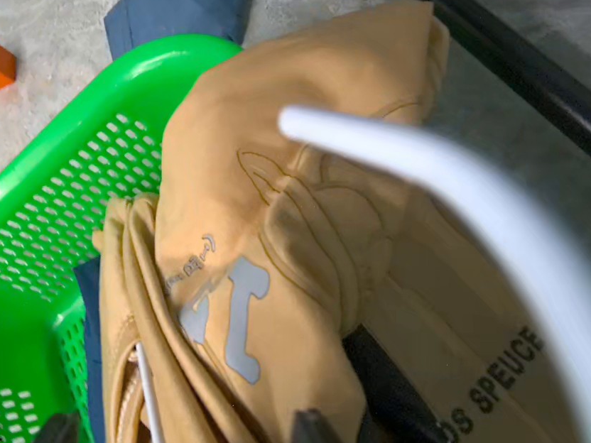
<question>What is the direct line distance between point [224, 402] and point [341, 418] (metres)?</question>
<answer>0.030 m</answer>
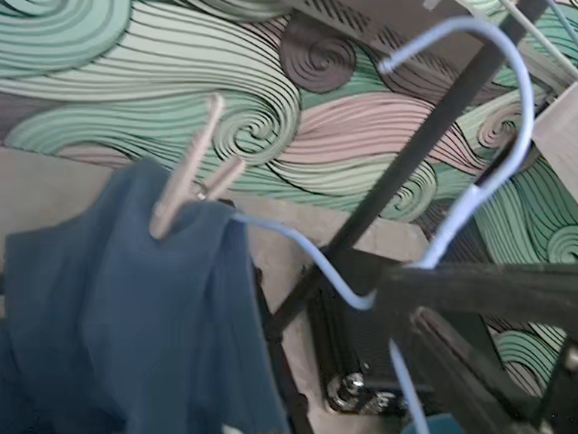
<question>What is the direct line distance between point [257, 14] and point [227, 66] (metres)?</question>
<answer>0.077 m</answer>
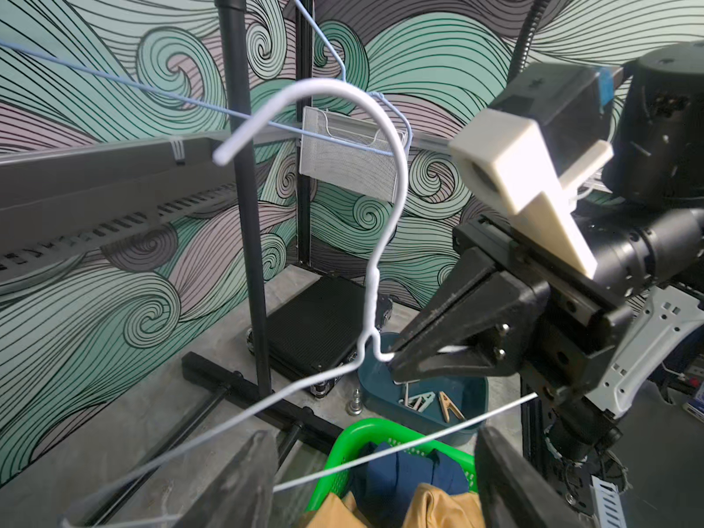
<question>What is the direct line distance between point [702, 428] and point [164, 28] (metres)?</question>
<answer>1.243 m</answer>
